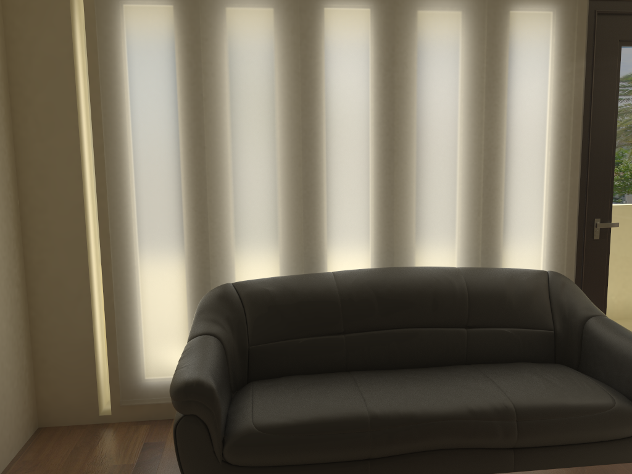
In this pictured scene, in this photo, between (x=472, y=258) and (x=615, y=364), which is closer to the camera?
(x=615, y=364)

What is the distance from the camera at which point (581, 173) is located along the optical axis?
11.2ft

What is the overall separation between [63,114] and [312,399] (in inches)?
80.4

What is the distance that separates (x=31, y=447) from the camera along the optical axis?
2.99 meters

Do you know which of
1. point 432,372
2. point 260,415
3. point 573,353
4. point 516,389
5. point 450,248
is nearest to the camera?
point 260,415

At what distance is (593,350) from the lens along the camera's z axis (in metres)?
2.86

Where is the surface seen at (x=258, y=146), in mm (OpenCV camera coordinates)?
(-331, -519, 3139)

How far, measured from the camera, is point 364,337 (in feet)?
9.52

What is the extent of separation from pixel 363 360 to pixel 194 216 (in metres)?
1.25

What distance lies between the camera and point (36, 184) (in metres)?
3.05

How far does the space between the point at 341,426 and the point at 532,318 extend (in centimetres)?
134

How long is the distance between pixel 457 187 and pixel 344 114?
2.67ft

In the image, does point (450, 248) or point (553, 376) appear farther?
point (450, 248)

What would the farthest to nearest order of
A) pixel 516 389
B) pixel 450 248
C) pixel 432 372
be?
pixel 450 248
pixel 432 372
pixel 516 389

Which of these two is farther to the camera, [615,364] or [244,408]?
[615,364]

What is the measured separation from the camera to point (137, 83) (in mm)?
3022

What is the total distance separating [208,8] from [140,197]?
111cm

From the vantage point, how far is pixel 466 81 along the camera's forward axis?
3.23m

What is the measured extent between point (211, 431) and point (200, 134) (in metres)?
1.63

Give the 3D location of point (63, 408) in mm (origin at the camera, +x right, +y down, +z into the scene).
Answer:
(-1490, 1014, 3228)

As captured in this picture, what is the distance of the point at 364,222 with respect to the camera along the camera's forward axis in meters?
3.27

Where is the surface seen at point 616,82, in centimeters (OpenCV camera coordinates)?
(186, -96, 339)

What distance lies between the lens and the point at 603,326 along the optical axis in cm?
287
